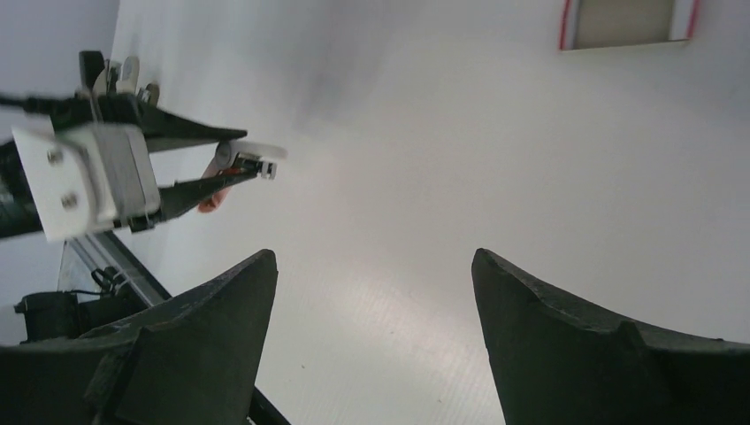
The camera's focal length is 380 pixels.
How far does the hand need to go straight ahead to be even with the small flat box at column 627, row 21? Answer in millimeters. 154 millimeters
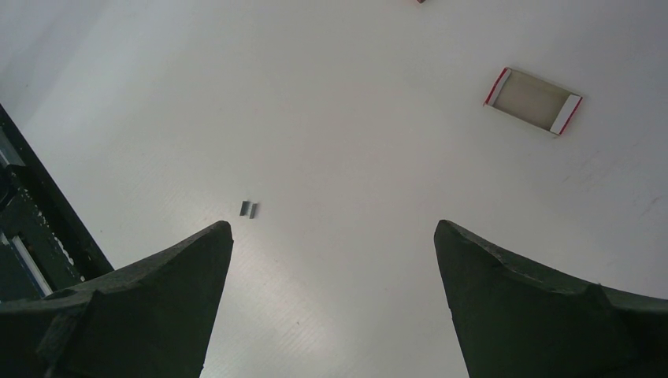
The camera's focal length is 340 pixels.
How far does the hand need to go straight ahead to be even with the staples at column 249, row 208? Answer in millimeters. 132 millimeters
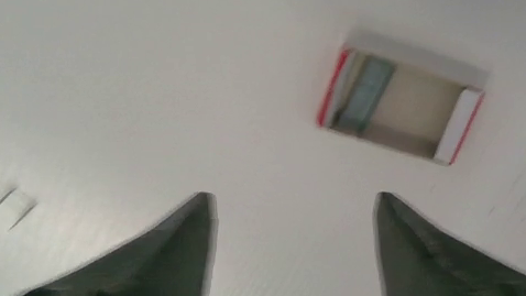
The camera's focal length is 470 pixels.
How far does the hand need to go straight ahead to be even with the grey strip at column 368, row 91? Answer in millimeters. 74 millimeters
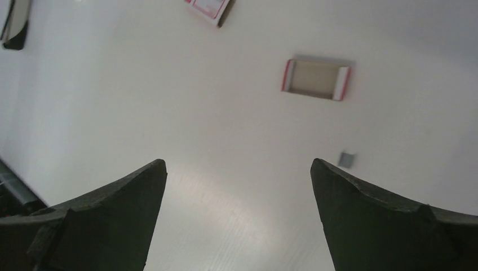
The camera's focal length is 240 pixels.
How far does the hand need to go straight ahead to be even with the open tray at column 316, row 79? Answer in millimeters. 141 millimeters
